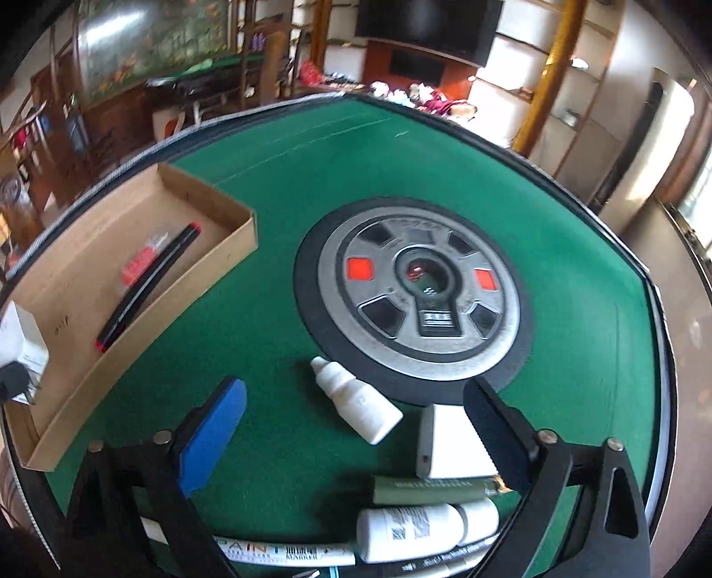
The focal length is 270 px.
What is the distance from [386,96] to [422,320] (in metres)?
2.407

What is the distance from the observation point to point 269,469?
140 millimetres

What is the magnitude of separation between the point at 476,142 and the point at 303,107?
372mm

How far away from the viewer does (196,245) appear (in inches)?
8.78

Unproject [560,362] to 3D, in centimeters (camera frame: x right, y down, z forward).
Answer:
(20.4, 6.3, 21.2)

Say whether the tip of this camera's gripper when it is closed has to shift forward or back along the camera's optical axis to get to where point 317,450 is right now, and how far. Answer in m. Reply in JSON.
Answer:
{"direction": "forward", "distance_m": 0.024}

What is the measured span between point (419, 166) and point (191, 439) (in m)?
0.413

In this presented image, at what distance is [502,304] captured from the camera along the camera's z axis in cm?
23.9

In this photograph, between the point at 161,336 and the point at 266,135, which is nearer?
the point at 161,336

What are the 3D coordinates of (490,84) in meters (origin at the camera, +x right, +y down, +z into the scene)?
(1.054, -1.675, 1.462)

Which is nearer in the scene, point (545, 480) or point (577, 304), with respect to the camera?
point (545, 480)

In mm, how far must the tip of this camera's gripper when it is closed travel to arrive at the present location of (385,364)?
67

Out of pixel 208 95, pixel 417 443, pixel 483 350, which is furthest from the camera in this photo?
pixel 208 95

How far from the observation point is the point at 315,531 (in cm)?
12.1

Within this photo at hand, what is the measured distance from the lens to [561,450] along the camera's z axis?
0.054 meters

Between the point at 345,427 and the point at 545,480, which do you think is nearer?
the point at 545,480

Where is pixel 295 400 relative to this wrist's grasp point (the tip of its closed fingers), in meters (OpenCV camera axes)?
(-0.040, 0.030, 0.040)

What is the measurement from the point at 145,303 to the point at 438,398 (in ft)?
0.804

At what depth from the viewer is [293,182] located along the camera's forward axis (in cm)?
30.3

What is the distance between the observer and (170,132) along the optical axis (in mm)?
1716

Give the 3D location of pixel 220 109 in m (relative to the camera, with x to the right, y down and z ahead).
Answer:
(-0.756, -1.058, 1.133)

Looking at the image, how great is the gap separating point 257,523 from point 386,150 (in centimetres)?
47.0

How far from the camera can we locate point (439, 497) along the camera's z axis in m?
0.118

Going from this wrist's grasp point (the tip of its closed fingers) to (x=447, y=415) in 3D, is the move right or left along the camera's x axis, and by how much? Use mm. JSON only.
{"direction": "right", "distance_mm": 55}

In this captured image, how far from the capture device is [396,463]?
0.504 feet

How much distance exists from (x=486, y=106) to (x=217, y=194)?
7.681 feet

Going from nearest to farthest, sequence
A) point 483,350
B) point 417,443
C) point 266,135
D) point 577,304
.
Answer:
point 417,443 → point 483,350 → point 577,304 → point 266,135
